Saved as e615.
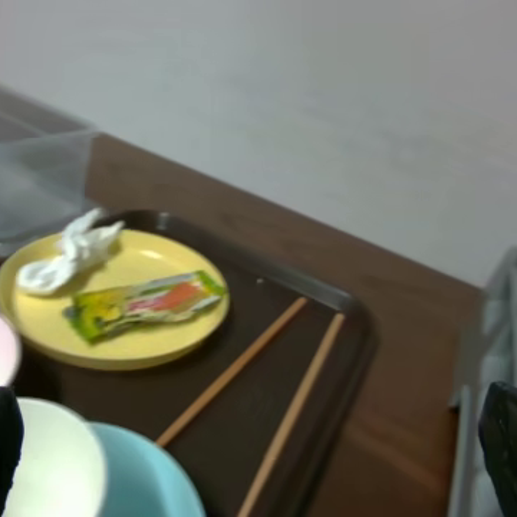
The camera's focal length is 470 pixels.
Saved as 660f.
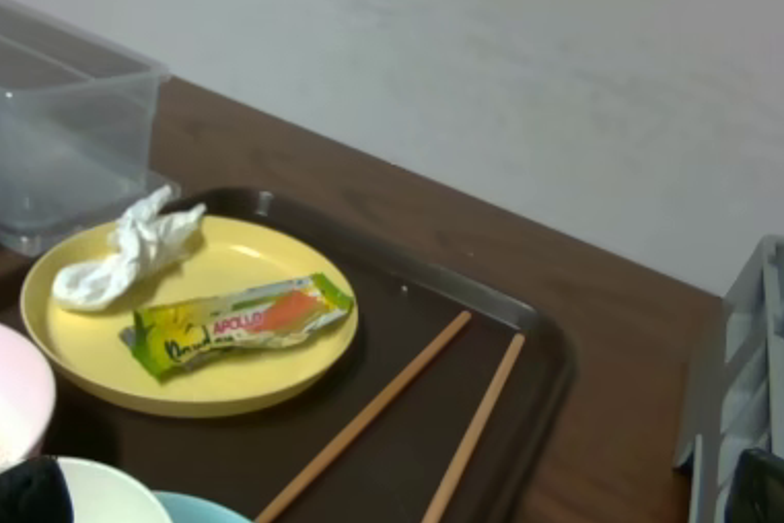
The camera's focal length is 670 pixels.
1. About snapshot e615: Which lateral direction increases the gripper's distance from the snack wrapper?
right
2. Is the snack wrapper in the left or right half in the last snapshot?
left
